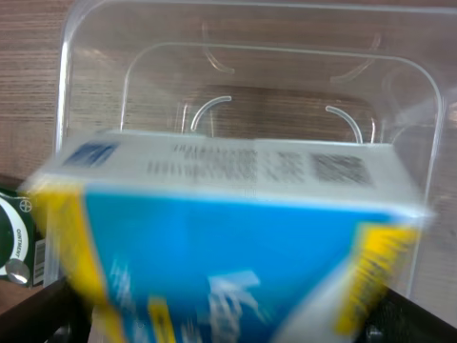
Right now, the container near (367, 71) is 5.7 inches from the gripper tips.
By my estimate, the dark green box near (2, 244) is 7.8 inches from the camera.
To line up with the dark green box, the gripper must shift left.
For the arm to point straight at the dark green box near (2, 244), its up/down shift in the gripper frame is 2.1 inches down.
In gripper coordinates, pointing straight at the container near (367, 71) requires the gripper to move up.
